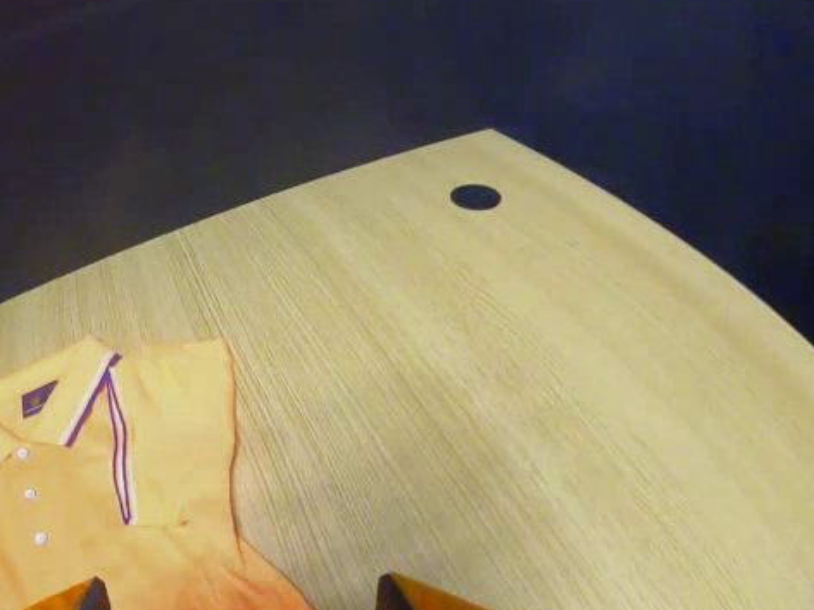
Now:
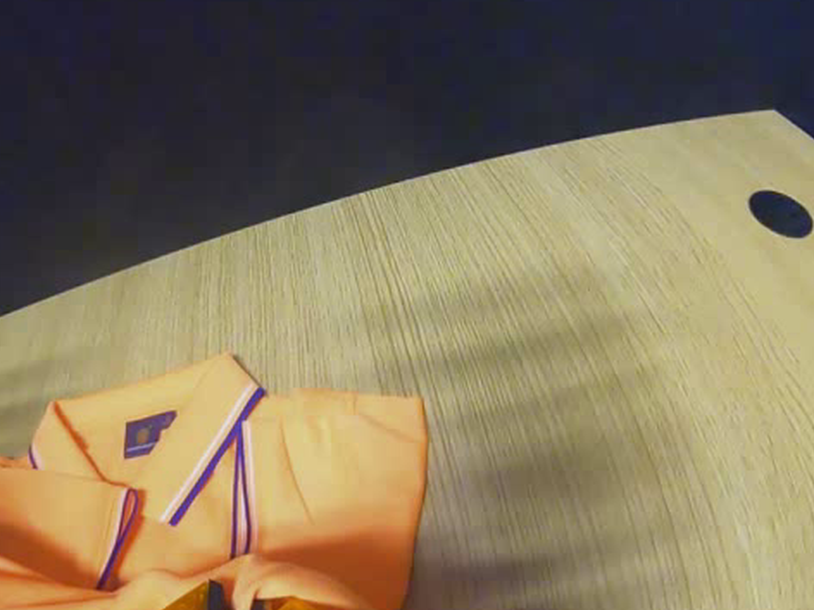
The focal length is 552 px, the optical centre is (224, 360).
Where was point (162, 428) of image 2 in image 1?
[48, 393]
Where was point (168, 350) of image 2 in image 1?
[44, 348]
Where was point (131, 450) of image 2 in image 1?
[28, 412]
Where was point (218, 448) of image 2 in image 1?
[91, 396]
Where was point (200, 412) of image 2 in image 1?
[75, 377]
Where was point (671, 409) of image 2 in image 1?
[399, 318]
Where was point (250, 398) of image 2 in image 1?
[110, 362]
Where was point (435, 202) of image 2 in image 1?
[226, 230]
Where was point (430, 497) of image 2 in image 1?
[244, 394]
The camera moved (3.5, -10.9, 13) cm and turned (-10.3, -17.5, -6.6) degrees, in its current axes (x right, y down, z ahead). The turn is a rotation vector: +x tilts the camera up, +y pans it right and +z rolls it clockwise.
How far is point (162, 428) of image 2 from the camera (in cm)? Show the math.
Match in image 1: (48, 393)
Lens distortion: too large to triangulate
Depth by eye ≈ 34.2 cm
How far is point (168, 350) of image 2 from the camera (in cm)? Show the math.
Match in image 1: (44, 348)
Lens distortion: small
With the camera's turn undone = (44, 348) rotated by (10.3, 17.5, 6.6) degrees = (225, 239)
Shift in y = 239 - 350 = -111 px
Pixels from centre = 239 - 360 = -121 px
Depth = (focal length · move down - pixels from centre · move ahead) / shift = (552 · (-10.9) - (-121) · 13) / (-111) = (-6016.8 - (-1573)) / (-111) = -4443.8 / (-111) = 40.0 cm
